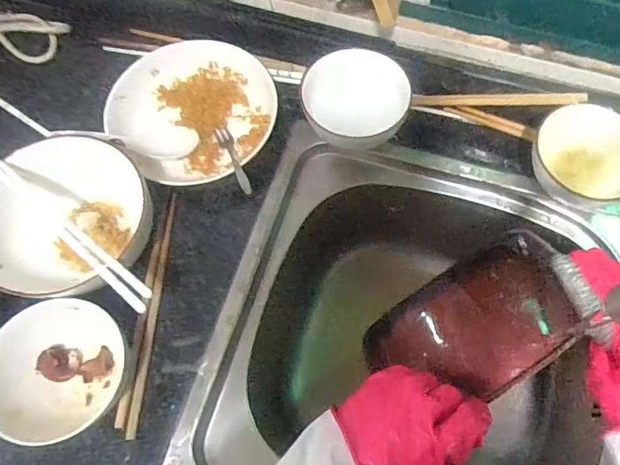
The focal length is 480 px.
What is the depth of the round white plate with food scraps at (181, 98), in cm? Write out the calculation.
Edge pixels: (103, 112), (278, 112)
Physical size ≈ 19.0 cm
Size in the image = 278 − 103 = 175 px
Depth = focal length × physical size / size in the image = 480 × 19.0 / 175 = 52.1 cm
